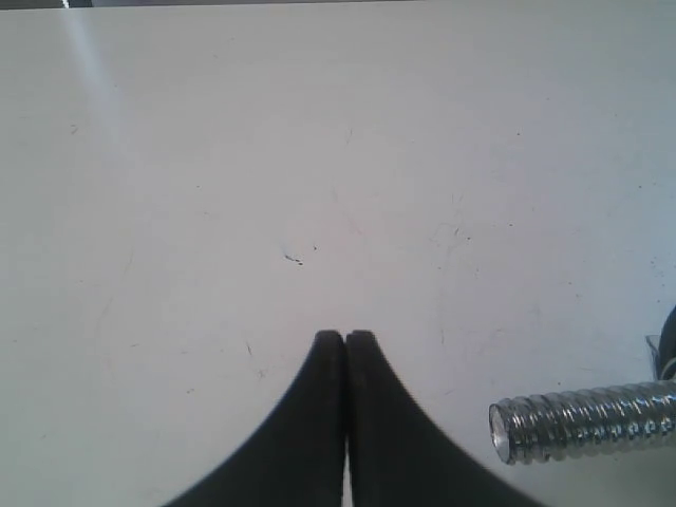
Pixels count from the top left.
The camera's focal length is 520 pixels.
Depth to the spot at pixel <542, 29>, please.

58.3 cm

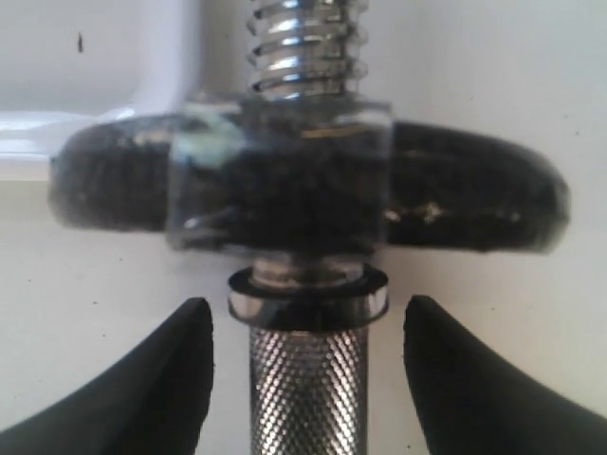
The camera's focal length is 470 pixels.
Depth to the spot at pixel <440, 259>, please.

14.3 cm

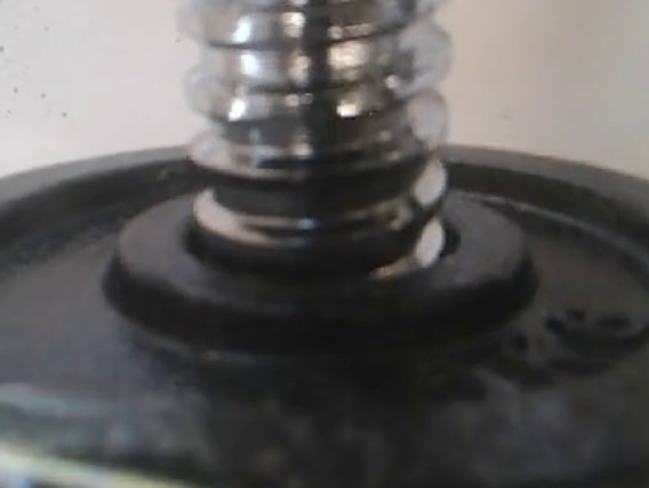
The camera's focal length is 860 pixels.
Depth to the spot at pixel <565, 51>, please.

17.6 cm

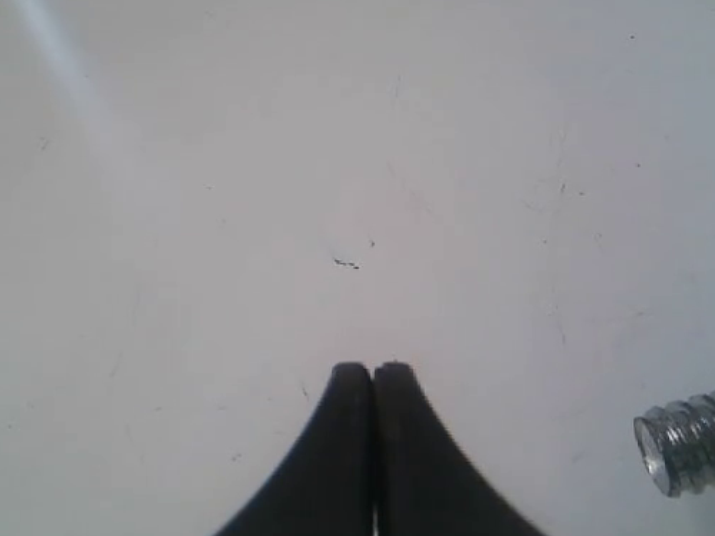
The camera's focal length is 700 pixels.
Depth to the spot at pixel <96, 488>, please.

25.4 cm

